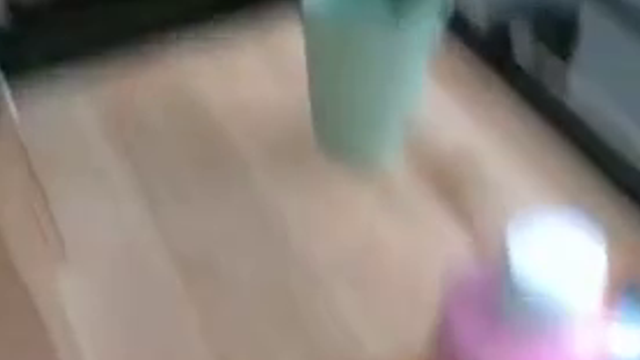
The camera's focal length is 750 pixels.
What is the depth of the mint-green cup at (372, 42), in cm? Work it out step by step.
Actual size ~ 7.3 cm
Edges: (301, 18), (428, 62)
Apparent size = sqrt((428 - 301)**2 + (62 - 18)**2) = 134 px
Distance = focal length * actual size / apparent size = 750 * 7.3 / 134 = 40.9 cm
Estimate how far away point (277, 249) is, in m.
0.42
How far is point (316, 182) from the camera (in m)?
0.46
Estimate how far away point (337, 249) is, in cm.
42.1
